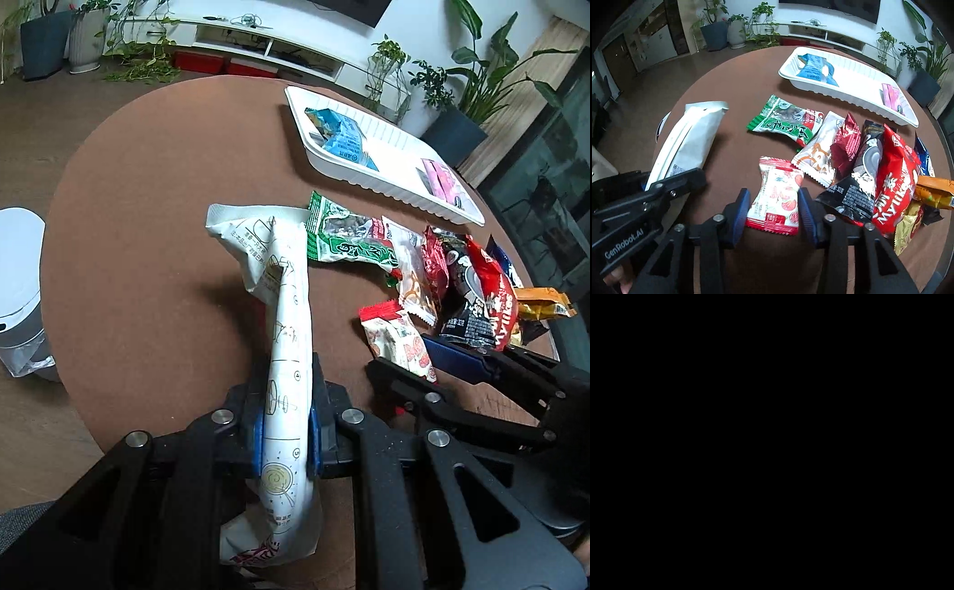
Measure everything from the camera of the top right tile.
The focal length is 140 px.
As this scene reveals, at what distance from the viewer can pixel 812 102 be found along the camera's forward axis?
0.680ft

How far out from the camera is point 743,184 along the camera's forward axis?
140 mm

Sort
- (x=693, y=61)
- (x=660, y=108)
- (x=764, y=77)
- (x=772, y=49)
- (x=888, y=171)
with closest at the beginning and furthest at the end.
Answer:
(x=888, y=171) → (x=764, y=77) → (x=772, y=49) → (x=660, y=108) → (x=693, y=61)

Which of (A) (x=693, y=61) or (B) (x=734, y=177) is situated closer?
(B) (x=734, y=177)

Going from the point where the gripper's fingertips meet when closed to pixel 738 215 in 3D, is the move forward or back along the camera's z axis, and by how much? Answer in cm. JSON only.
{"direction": "back", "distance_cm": 5.0}

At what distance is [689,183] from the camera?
111 mm

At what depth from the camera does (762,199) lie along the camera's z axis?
121mm

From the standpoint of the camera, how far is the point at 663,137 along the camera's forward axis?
0.171 metres

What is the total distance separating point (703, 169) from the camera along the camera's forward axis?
0.150 m

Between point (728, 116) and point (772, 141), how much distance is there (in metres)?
0.079

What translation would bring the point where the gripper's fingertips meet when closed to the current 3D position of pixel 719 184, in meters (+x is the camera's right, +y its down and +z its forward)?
(-0.058, -0.005, 0.010)

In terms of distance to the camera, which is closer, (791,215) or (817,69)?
(791,215)

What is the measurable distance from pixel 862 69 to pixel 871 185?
1.097ft

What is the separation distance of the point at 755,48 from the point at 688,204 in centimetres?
223.3

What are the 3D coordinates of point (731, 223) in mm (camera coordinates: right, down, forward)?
(-24, 40, 71)

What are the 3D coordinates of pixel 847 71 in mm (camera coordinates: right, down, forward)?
(193, -212, 268)

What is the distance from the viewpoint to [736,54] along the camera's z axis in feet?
5.150

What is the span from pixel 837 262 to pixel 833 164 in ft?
0.384

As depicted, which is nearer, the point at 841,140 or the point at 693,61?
the point at 841,140

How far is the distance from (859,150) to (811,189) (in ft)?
0.225

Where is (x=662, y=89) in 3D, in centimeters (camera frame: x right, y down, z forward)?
(-156.9, -94.3, 134.8)

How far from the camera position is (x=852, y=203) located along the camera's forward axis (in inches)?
3.81

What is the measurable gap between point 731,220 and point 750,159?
0.088 metres

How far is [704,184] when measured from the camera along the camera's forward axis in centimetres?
12.6

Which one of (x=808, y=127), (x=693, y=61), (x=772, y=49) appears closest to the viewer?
(x=808, y=127)

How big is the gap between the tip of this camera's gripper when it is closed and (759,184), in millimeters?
20

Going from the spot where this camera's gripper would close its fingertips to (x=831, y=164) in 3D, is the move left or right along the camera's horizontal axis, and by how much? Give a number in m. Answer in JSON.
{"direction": "right", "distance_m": 0.065}
